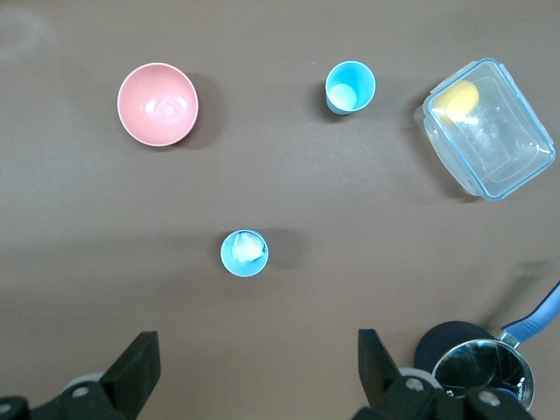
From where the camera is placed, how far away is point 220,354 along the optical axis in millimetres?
644

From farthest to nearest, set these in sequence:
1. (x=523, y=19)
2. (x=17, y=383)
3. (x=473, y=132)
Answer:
(x=17, y=383) > (x=523, y=19) > (x=473, y=132)

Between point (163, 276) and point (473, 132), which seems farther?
point (163, 276)

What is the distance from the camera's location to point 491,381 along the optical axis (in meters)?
0.600

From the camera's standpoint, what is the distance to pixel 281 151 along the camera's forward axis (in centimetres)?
60.8

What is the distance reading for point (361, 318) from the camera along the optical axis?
2.079 ft

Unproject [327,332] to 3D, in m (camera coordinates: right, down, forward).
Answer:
(0.086, 0.229, 0.637)

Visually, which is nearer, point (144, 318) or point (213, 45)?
point (213, 45)

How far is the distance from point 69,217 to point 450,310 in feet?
2.396

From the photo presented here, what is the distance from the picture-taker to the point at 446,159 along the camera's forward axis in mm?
556

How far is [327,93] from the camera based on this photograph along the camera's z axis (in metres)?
0.527

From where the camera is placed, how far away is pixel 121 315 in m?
0.639

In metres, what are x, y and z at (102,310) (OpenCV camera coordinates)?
(-0.341, 0.188, 0.639)

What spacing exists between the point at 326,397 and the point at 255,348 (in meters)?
0.168

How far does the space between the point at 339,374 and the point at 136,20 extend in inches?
29.42

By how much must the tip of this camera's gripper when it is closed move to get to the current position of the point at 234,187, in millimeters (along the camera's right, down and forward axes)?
(-76, -103, 451)

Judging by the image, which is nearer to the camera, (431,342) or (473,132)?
(473,132)

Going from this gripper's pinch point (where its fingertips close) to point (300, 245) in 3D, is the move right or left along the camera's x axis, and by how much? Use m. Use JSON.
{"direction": "right", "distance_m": 0.044}

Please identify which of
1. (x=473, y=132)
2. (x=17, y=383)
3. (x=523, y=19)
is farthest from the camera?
(x=17, y=383)

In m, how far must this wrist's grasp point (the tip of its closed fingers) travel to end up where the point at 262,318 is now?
0.494

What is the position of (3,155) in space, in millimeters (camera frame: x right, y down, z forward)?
(-512, -103, 615)

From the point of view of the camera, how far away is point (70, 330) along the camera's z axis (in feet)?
2.110

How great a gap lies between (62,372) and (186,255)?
340mm

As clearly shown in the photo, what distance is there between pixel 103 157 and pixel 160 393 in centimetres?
46.1

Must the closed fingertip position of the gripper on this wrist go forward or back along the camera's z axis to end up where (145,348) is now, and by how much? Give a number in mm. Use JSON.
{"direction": "back", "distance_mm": 30}

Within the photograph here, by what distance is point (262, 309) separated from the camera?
63.5cm

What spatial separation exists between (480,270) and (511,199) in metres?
0.140
